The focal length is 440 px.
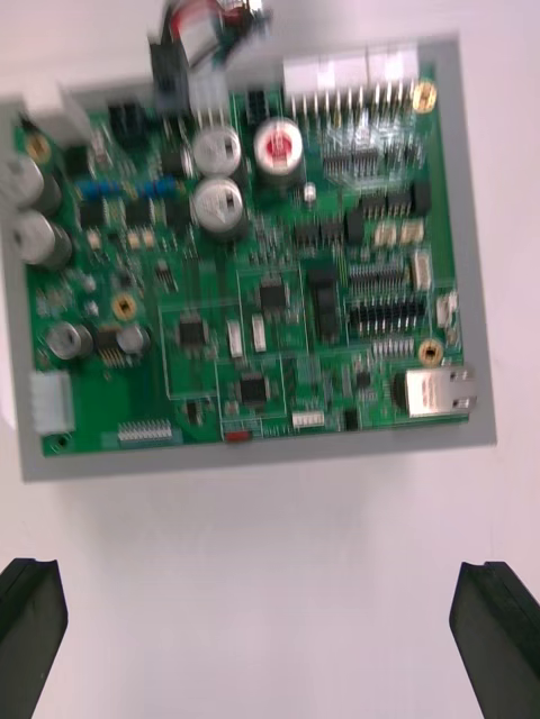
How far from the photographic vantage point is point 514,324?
313mm

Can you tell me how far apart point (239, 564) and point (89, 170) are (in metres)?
0.28

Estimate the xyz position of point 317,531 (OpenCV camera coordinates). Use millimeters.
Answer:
(40, 126, 325)

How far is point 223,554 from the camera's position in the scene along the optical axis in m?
0.33

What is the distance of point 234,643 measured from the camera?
0.33m

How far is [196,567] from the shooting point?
0.33 metres

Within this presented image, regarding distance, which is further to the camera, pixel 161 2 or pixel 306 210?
pixel 161 2

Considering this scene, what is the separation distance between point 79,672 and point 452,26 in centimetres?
56.3

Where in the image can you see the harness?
(207, 23)

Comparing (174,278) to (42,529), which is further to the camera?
(42,529)

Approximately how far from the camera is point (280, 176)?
6.47 inches

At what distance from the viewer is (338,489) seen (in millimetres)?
324

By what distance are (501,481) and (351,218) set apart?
24.3 cm

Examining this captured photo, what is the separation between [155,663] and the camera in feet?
1.09

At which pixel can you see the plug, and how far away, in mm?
[169,67], 166 mm

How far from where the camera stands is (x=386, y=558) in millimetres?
321

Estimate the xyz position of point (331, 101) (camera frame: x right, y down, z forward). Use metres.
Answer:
(0.026, -0.099, 0.167)

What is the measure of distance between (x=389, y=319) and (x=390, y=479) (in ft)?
0.61

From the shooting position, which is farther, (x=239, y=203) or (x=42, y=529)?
(x=42, y=529)
